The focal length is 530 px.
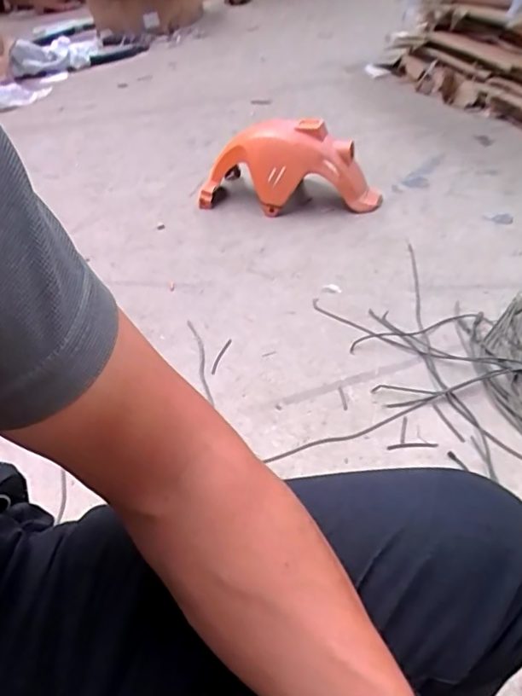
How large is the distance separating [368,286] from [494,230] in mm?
314

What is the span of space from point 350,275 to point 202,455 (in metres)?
0.90

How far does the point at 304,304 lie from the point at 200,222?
0.44m

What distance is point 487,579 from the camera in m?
0.29

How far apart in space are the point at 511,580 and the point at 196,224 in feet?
3.81

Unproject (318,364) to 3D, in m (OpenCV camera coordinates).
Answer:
(0.100, 0.029, 0.918)

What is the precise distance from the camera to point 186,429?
10.33 inches

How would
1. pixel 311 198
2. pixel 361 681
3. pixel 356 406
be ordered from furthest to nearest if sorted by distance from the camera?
pixel 311 198 → pixel 356 406 → pixel 361 681

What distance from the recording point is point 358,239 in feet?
3.91

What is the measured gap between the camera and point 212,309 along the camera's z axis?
3.588 feet

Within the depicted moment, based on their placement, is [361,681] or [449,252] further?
[449,252]

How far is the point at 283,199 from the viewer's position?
1337 millimetres

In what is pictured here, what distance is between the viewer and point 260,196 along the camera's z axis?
4.582 ft

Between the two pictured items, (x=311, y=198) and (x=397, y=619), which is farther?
(x=311, y=198)

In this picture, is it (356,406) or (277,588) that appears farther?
(356,406)

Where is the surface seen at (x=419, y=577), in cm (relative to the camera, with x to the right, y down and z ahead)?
(8.8, 12.8, 29.5)

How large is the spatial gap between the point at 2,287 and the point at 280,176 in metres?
1.20

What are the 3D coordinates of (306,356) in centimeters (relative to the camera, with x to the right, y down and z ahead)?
(8.1, 1.6, 93.6)

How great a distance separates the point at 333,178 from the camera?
1.30 meters

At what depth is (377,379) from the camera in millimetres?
879

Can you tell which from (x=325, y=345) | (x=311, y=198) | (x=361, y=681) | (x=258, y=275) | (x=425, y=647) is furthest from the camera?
(x=311, y=198)

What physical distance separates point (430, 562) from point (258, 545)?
10.8 centimetres

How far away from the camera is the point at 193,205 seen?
1444mm
